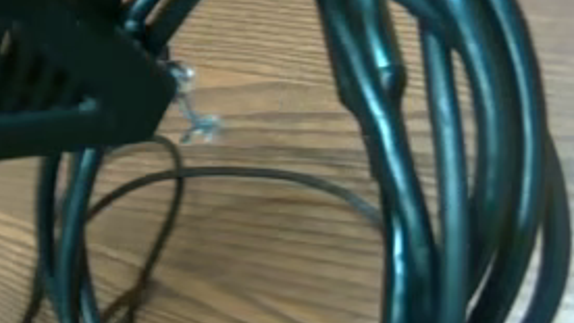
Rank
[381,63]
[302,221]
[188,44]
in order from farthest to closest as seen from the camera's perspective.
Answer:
1. [188,44]
2. [302,221]
3. [381,63]

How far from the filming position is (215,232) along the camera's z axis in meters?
0.368

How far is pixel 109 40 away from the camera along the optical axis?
111mm

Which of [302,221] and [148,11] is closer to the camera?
[148,11]

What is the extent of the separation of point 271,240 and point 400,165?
0.258 m

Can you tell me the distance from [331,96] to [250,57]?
59 millimetres

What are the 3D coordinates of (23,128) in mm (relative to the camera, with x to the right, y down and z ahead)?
(-46, -6, 114)

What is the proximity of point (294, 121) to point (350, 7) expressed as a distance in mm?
273

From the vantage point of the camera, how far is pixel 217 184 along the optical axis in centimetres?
37.9

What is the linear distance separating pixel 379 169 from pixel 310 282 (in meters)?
0.243

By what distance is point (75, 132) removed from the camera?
0.393 feet

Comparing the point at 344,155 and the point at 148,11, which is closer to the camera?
the point at 148,11

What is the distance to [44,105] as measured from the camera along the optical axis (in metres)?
0.116

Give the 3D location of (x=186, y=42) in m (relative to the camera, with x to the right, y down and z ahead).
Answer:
(-0.064, -0.074, 0.426)

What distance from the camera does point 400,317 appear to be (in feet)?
0.316

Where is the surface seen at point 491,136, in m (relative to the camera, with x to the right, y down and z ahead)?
(0.027, -0.003, 0.096)

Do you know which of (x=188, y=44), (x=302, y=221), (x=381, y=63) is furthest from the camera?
(x=188, y=44)

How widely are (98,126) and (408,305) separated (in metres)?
0.063

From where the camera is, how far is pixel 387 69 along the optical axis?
106mm

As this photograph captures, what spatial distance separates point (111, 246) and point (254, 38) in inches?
5.90

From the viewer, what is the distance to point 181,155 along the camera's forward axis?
0.394 m

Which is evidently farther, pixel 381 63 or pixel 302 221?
pixel 302 221

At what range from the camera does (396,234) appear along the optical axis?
0.327ft
